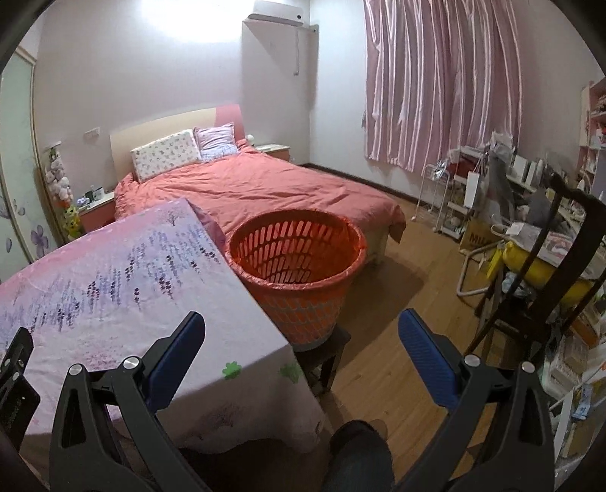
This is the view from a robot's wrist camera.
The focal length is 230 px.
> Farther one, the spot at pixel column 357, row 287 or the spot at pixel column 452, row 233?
The spot at pixel column 452, row 233.
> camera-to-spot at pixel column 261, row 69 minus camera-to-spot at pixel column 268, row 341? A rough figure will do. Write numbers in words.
One hundred ninety-one centimetres.
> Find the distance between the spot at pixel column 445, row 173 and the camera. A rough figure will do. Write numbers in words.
One hundred fifty-seven centimetres.
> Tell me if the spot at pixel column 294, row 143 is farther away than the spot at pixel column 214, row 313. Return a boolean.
True
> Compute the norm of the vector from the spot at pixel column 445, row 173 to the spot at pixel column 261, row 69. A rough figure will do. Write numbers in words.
Two hundred thirty centimetres.
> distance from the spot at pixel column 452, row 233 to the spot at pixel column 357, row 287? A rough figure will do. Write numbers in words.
One hundred ten centimetres.
